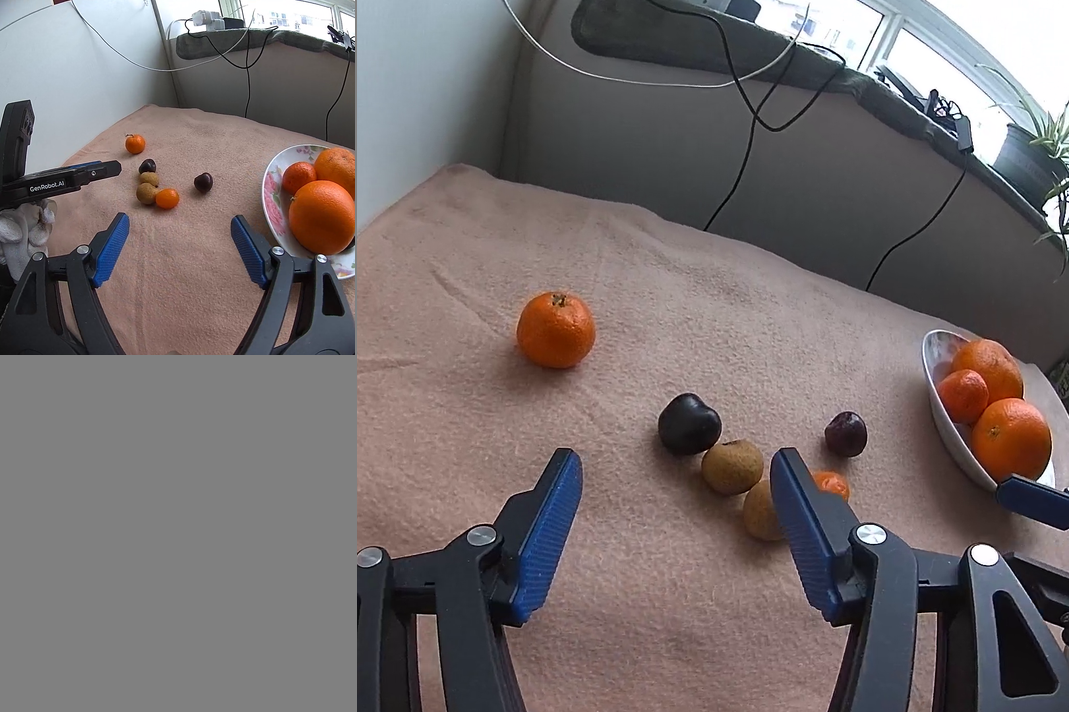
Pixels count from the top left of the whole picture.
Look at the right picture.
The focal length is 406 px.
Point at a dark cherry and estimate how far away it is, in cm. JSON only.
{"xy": [688, 424], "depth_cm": 16.9}
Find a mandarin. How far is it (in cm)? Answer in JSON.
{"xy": [556, 329], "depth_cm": 17.2}
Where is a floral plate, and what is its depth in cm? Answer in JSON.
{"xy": [941, 420], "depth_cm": 22.6}
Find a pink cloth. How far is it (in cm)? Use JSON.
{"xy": [420, 440], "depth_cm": 13.5}
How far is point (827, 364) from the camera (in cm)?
25.6
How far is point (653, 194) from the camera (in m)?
0.438
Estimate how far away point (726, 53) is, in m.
0.327
